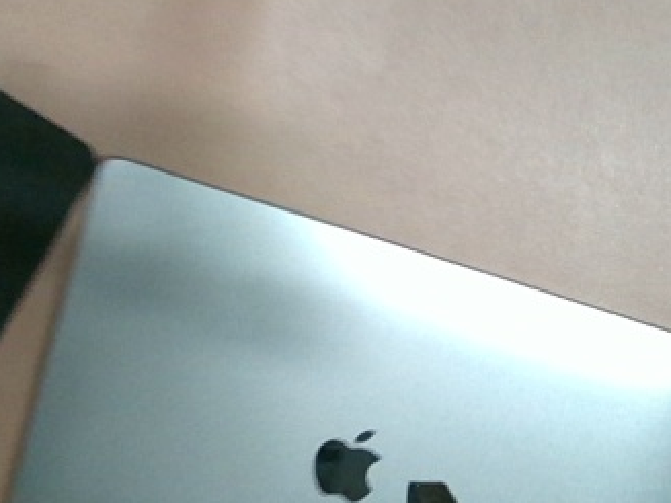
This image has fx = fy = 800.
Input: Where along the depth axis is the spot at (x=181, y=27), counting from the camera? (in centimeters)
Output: Approx. 36.2 cm.
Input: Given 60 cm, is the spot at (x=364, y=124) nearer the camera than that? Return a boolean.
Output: True
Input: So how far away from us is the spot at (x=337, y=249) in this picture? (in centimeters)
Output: Approx. 37.5 cm.
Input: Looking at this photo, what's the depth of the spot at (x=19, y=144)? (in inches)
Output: Approx. 14.5 in.
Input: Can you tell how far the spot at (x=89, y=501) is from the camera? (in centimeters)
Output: Approx. 39.4 cm.
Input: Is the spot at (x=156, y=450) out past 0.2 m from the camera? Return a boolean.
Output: True
